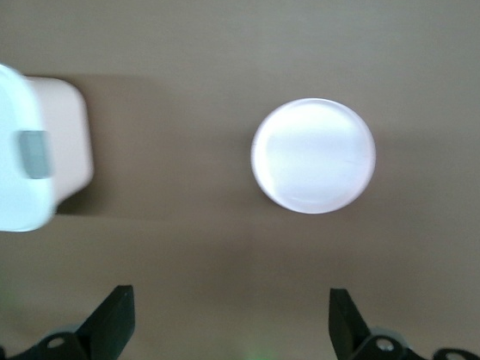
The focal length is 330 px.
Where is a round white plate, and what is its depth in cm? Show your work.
Location: (312, 151)
Opposite edges: (251, 155), (374, 155)
Span in the image = 374 - 251 = 123 px
Actual span ≈ 19.1 cm
Distance = focal length · actual span / span in the image = 330 · 19.1 / 123 = 51.2 cm
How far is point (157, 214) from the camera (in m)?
0.615
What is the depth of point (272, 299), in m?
0.625
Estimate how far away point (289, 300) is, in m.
0.620
